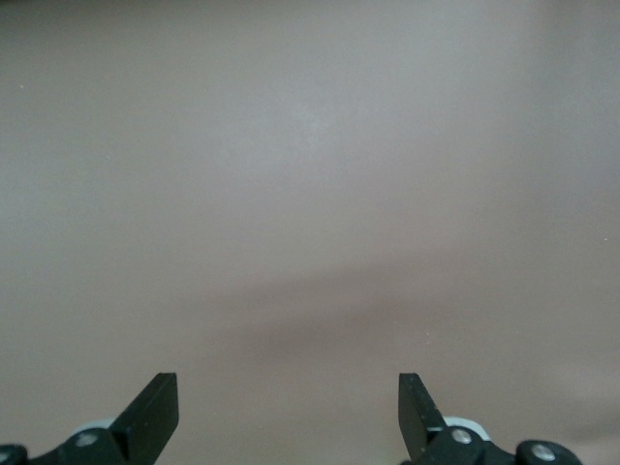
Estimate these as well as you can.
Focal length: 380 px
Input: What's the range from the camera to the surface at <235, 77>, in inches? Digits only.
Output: 23.3
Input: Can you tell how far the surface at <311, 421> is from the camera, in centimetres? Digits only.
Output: 68.1
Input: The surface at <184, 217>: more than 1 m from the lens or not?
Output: Nope.
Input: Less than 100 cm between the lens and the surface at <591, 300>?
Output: Yep.
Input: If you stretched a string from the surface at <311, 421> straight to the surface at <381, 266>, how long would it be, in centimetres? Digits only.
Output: 31.3
